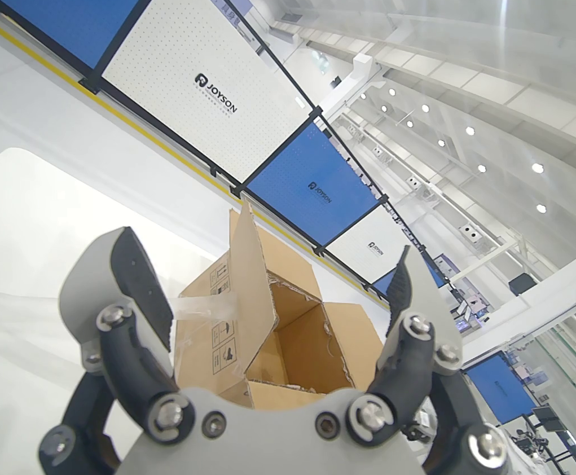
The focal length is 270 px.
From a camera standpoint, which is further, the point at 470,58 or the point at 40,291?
the point at 470,58

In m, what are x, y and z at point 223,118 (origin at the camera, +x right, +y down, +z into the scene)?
(-0.560, -1.038, 2.281)

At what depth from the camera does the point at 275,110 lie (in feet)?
7.743

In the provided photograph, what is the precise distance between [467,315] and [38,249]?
265.41 inches

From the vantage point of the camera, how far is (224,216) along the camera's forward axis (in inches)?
89.90

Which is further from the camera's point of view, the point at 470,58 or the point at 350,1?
the point at 350,1

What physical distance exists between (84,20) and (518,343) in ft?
25.688

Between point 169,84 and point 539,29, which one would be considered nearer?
point 169,84

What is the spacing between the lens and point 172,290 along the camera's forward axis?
0.538 meters

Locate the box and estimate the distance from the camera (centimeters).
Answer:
(298, 333), 67.2 centimeters

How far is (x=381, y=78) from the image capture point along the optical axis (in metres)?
6.373

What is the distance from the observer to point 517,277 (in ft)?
17.898

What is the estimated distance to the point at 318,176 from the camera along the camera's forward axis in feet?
9.504

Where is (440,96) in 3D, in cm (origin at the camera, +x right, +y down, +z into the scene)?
(336.9, -312.2, 595.9)

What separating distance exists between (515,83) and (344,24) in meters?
4.020

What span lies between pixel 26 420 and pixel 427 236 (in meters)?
7.566

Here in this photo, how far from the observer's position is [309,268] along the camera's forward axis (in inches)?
28.83

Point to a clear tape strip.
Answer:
[203, 307]

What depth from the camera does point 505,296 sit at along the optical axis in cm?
571.5
